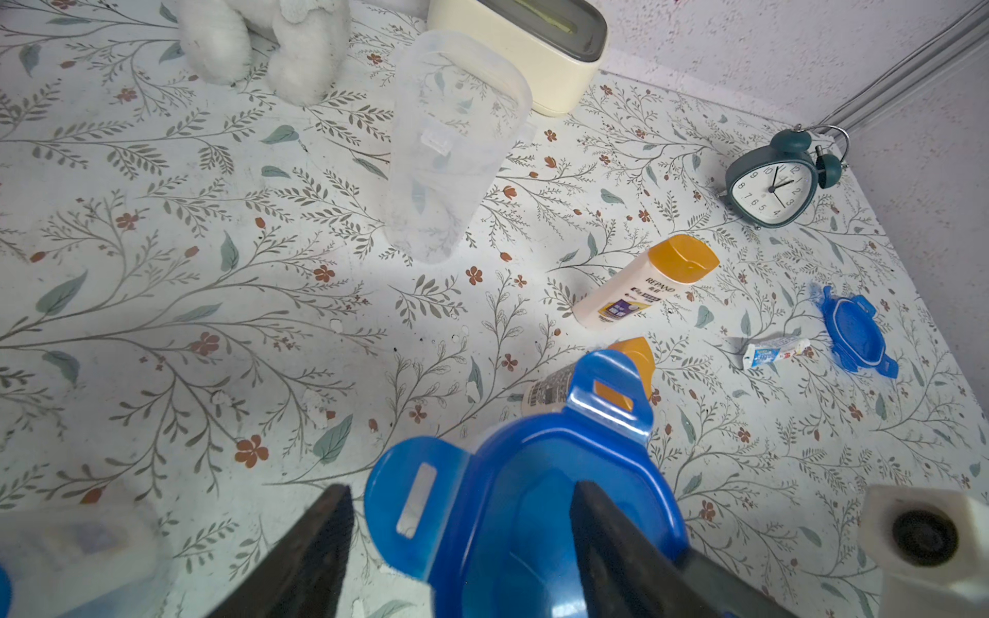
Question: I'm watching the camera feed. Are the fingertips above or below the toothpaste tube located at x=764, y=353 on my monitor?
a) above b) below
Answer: b

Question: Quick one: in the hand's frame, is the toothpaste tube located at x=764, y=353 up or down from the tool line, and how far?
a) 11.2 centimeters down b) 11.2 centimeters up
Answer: a

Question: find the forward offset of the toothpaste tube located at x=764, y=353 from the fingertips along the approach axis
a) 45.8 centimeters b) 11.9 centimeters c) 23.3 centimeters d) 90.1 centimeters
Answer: c

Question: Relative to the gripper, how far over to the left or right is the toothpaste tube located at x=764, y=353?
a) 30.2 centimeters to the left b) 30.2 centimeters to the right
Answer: b

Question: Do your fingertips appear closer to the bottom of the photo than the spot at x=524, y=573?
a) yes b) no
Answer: b

